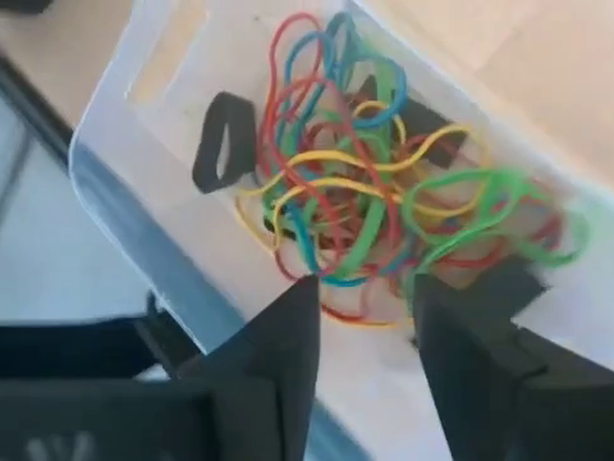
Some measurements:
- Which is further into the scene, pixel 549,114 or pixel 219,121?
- Pixel 219,121 sits farther back.
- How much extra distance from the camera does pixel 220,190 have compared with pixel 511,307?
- Looks like 9.3 cm.
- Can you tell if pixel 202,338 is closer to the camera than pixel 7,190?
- yes
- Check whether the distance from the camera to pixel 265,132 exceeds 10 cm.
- yes
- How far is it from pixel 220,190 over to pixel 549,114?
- Looks like 17.8 cm.
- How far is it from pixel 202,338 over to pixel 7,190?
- Roughly 22.8 cm in a straight line.
